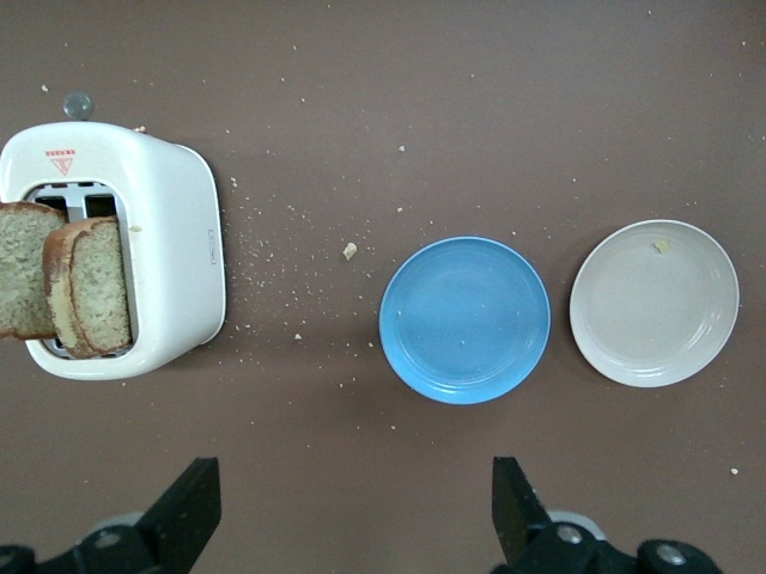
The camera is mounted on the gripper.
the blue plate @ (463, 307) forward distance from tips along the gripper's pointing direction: 0.390 metres
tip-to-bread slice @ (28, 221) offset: 0.270 metres to the left / 0.100 metres up / 0.203 metres forward
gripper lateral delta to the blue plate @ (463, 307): 0.101 metres to the right
